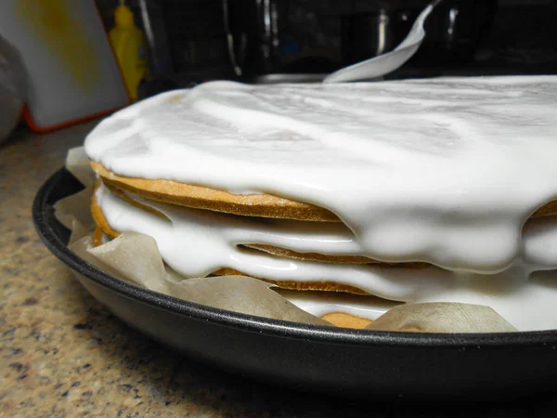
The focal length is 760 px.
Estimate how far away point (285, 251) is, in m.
0.296
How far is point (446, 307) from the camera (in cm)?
27.7
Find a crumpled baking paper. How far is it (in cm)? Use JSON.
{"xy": [237, 289], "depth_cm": 28.9}
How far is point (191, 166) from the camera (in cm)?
29.9
